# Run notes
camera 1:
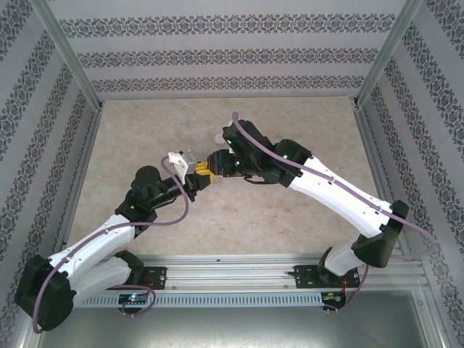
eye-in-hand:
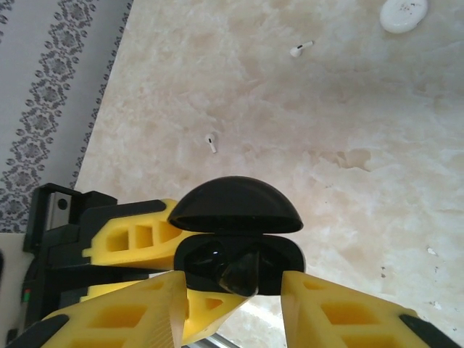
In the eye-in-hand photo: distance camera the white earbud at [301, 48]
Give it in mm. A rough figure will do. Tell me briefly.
It's about 402 millimeters away.
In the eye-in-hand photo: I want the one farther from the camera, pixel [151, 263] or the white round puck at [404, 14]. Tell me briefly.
My answer is the white round puck at [404, 14].
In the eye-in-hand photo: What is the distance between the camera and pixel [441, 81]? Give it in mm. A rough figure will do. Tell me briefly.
It's 321 millimeters away.
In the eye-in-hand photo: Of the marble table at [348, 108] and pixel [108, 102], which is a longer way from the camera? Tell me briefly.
I'd go with pixel [108, 102].
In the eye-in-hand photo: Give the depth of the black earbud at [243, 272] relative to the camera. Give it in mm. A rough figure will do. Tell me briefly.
About 97 millimeters.
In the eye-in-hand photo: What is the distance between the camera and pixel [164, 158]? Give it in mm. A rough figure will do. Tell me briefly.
It's 495 millimeters away.
